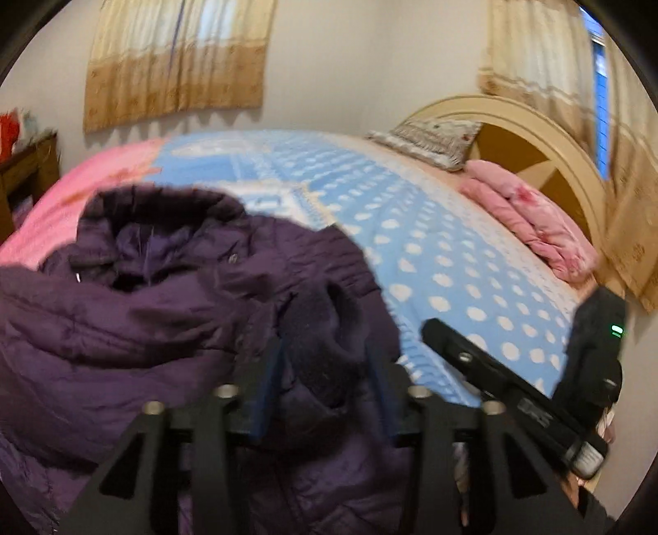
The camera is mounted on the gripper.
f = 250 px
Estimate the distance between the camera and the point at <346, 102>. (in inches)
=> 73.9 inches
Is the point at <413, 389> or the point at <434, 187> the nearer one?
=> the point at <413, 389>
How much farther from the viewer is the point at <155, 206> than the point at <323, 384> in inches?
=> 3.2 inches
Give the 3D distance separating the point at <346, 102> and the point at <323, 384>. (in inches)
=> 95.7 inches
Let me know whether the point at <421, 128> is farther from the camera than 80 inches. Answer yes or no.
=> no
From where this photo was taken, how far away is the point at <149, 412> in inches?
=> 2.2 inches
